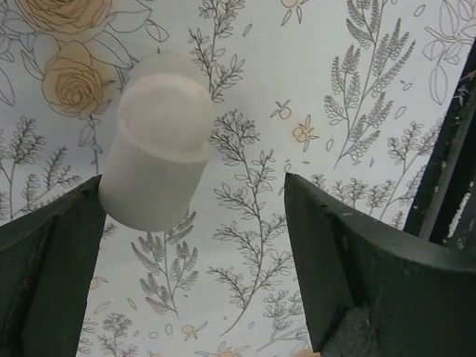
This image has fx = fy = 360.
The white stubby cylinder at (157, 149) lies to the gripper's left.
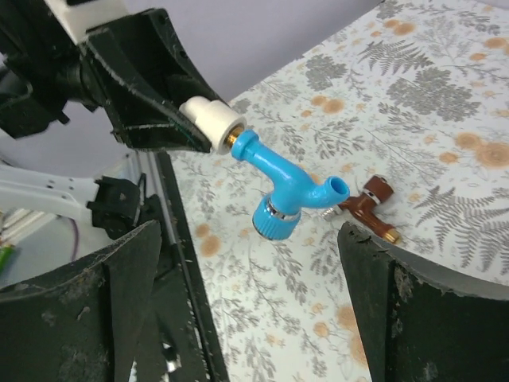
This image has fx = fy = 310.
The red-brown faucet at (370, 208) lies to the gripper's right.
